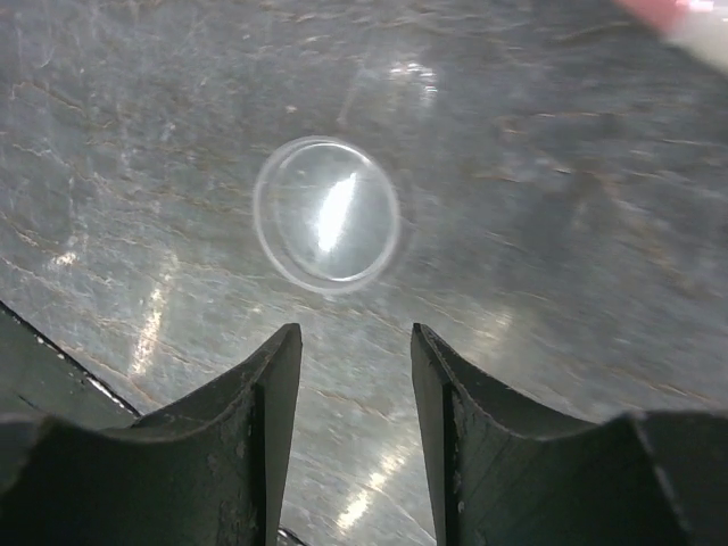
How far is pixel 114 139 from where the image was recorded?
0.726ft

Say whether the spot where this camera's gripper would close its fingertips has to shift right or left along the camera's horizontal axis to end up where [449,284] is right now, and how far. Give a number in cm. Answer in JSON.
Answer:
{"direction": "right", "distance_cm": 3.8}

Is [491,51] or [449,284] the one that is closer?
[491,51]

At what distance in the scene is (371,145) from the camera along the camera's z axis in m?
0.175

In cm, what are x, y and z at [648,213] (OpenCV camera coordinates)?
(9.7, -2.0, 14.8)

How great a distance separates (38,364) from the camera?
30.7 centimetres

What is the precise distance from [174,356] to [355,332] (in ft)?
0.388

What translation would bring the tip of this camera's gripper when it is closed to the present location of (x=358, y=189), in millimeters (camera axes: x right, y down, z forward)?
(1, -56, 34)

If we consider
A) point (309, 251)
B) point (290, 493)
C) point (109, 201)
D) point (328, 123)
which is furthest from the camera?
point (290, 493)

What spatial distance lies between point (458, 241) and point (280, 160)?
0.083 m

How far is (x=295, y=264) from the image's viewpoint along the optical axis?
206mm

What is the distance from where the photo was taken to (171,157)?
212 millimetres

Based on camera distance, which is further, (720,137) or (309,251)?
(309,251)

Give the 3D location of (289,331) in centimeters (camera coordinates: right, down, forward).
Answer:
(-2.3, 1.8, 13.9)

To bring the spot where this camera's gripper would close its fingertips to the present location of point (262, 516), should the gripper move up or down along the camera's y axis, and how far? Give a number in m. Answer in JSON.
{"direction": "down", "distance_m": 0.027}

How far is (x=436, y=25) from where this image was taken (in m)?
0.153

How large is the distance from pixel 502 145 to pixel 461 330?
0.076m

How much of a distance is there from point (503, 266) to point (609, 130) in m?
0.058

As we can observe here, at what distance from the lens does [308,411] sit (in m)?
0.231

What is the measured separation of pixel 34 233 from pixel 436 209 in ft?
0.807

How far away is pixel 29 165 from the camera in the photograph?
0.820ft

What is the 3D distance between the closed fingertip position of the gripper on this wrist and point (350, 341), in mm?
60

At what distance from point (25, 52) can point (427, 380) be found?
260 mm

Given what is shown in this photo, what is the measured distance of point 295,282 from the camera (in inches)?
8.23

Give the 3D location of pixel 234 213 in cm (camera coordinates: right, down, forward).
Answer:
(-6.0, -2.9, 20.9)

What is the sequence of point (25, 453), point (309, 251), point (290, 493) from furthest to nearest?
point (290, 493) → point (309, 251) → point (25, 453)

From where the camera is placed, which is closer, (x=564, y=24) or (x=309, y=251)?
(x=564, y=24)
